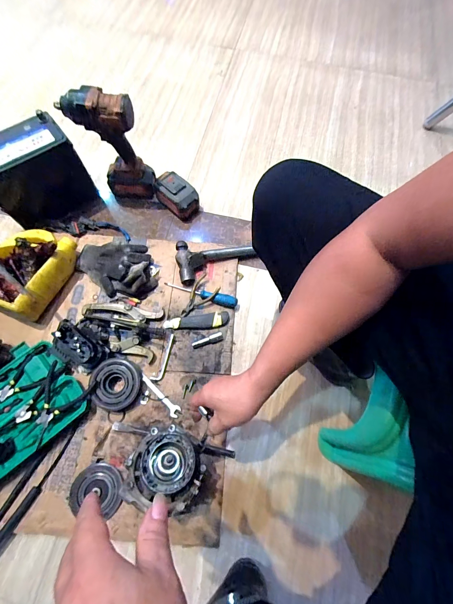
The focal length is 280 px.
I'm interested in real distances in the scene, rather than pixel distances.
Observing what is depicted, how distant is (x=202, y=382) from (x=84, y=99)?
67.9 centimetres

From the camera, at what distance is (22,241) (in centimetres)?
63.8

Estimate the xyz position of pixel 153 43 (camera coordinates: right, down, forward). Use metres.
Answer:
(-0.279, -0.990, 1.080)

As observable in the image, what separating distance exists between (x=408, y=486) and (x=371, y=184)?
3.039 feet

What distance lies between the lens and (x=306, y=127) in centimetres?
102.8

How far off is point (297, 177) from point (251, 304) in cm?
40.5

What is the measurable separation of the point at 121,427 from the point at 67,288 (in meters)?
0.38

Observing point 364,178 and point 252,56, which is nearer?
point 364,178

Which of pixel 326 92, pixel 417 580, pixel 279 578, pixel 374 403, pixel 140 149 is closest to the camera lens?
pixel 417 580

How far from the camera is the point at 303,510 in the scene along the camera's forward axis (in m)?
0.59

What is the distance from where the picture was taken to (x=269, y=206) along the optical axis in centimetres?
39.8

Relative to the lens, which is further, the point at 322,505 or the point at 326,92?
the point at 326,92

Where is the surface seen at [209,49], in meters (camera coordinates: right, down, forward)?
(-0.064, -0.932, 1.039)

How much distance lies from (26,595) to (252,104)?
1586 mm

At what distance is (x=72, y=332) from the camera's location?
63.3cm

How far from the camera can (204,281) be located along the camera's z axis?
0.77 meters

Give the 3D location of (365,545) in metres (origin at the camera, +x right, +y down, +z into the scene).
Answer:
(0.273, 0.478, 0.552)

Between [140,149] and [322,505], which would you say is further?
[140,149]

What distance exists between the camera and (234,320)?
2.447 feet

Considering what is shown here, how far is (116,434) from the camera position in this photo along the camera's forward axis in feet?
2.06

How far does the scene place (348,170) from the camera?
3.415 ft

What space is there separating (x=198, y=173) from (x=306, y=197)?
58.7 cm

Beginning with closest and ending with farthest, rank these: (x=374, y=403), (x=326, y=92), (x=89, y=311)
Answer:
1. (x=374, y=403)
2. (x=89, y=311)
3. (x=326, y=92)
